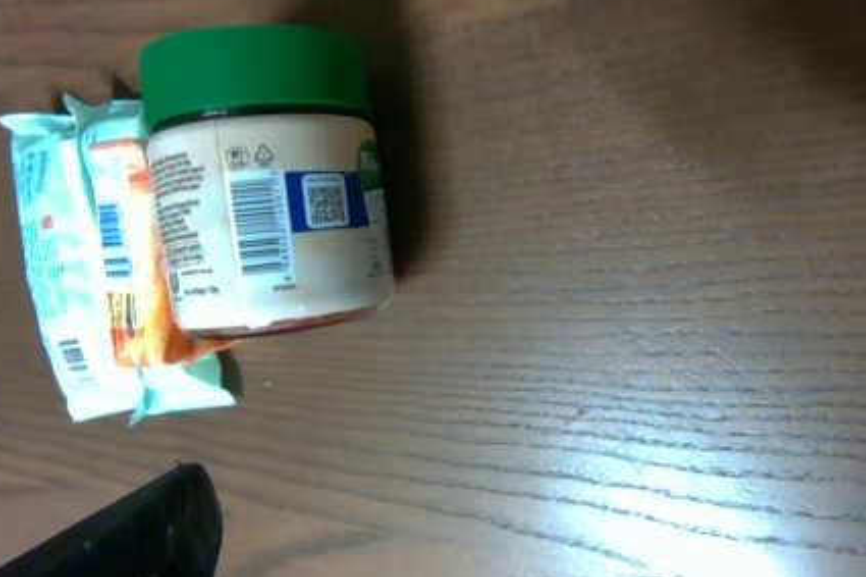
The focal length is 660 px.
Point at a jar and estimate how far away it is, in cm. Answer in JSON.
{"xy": [261, 149], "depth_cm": 18.0}
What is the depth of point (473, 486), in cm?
23.4
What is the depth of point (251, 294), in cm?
17.9
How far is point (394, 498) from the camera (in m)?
0.247
